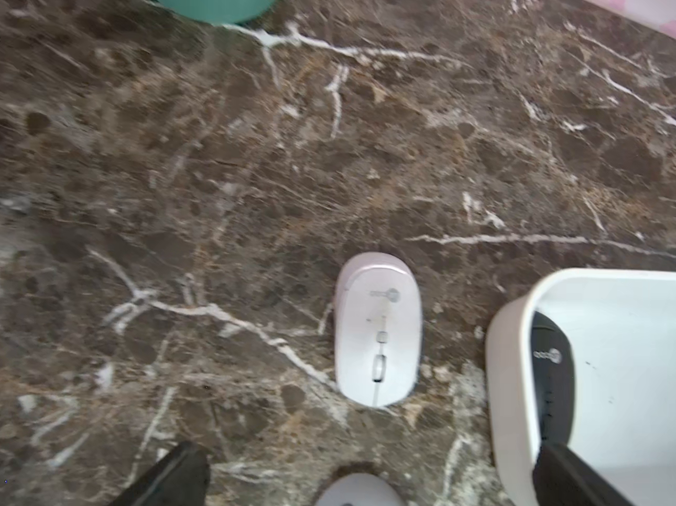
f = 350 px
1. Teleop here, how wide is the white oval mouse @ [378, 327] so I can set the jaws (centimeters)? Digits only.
5.8
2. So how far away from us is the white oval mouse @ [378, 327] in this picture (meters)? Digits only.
0.227
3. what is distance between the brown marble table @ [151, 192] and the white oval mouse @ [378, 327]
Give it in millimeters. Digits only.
180
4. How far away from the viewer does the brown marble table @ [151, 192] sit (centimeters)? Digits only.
24.6
